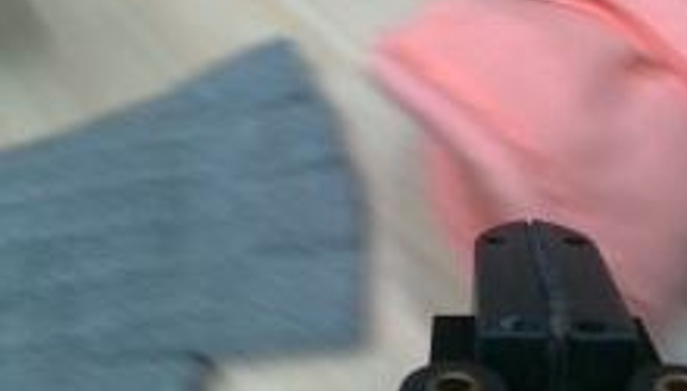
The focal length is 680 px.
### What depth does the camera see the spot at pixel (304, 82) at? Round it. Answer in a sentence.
I'd say 19 centimetres.

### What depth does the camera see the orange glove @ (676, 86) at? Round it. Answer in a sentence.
I'd say 12 centimetres.

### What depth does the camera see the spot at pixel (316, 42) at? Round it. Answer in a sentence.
I'd say 21 centimetres.

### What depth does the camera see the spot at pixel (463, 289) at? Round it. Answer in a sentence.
I'd say 16 centimetres.

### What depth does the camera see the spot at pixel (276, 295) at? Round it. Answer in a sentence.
I'd say 16 centimetres.

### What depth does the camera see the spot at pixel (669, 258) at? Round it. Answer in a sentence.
I'd say 12 centimetres.

